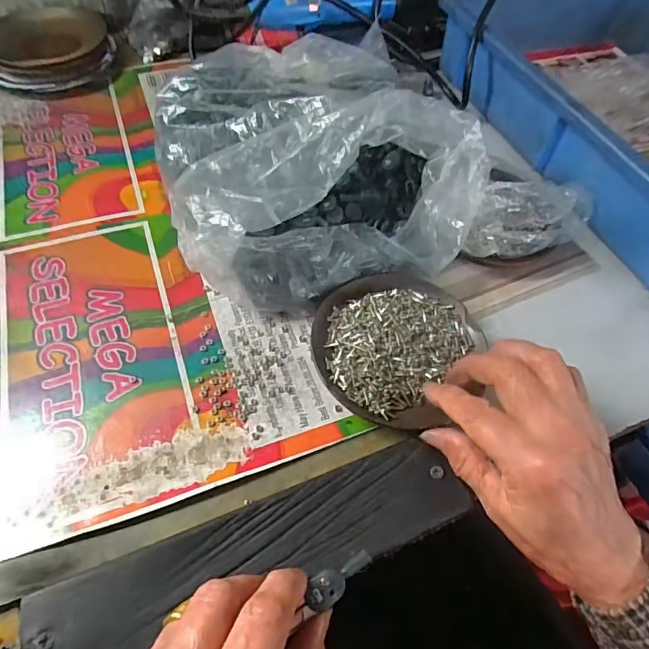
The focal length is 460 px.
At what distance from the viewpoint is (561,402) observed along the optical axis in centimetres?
23.8

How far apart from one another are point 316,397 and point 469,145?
0.726 feet

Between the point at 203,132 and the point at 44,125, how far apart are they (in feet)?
0.555

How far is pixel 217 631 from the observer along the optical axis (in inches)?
6.80

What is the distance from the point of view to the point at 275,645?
167 millimetres

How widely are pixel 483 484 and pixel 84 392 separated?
0.243 metres

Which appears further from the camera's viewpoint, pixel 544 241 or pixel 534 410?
pixel 544 241

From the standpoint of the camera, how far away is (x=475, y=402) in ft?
0.823

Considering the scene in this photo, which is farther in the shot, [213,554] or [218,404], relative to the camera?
[218,404]

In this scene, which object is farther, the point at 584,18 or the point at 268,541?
the point at 584,18

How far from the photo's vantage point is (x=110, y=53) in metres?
0.477

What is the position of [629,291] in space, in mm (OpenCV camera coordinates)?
(244, -26, 366)

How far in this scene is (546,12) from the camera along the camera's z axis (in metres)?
0.556

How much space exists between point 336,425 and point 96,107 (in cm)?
40.0

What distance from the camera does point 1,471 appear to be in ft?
0.829

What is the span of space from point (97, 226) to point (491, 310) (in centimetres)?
31.2

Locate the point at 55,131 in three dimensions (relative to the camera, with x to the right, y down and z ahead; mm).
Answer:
(-250, -180, 427)

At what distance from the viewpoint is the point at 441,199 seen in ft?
1.156

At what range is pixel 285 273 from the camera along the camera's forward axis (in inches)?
12.61

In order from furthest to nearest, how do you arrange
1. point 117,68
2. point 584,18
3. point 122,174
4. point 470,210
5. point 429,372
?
point 584,18 → point 117,68 → point 122,174 → point 470,210 → point 429,372

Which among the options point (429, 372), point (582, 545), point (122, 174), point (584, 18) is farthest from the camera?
point (584, 18)

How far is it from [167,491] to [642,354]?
33.8 centimetres

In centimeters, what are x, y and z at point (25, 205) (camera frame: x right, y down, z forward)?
(-24.2, -9.7, 37.1)
